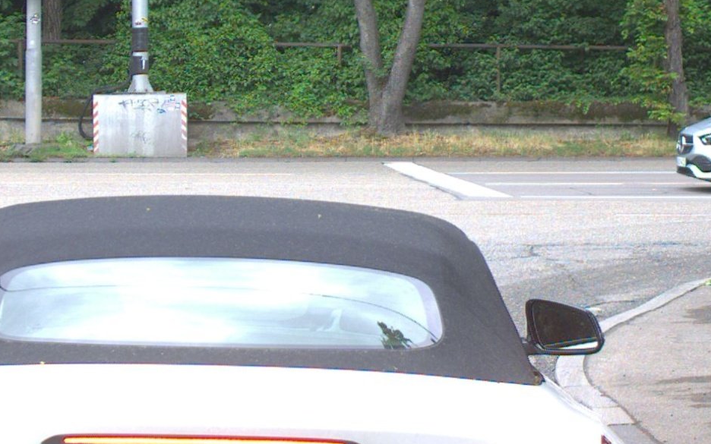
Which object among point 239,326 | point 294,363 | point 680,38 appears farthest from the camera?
point 680,38

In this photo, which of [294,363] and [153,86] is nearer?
[294,363]

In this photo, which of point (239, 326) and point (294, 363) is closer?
point (239, 326)

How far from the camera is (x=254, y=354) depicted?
209 inches

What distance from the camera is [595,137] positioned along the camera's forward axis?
40.9 metres

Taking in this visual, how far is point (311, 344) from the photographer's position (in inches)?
212

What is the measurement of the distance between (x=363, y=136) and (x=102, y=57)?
15.3 feet

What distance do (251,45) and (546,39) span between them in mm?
4705

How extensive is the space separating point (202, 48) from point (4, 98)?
10.5ft

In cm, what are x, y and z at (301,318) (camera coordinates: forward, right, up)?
(474, -10, -17)

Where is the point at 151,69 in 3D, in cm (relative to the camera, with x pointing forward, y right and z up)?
(4110, -323, 240)

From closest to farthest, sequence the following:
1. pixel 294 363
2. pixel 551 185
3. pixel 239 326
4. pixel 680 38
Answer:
1. pixel 239 326
2. pixel 294 363
3. pixel 551 185
4. pixel 680 38

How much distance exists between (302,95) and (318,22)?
6.37ft

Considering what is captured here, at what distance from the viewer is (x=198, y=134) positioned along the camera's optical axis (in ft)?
128

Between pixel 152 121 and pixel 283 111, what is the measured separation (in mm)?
2588

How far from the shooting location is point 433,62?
1579 inches

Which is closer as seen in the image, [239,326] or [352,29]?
[239,326]

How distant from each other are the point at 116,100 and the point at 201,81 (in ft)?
7.70

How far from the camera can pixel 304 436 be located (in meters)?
4.81

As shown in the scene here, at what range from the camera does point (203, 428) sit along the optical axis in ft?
16.0

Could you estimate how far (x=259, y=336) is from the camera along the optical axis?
15.5 feet

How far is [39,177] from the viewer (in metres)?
33.5

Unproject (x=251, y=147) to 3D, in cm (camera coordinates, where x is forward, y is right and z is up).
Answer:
(4014, -161, 114)
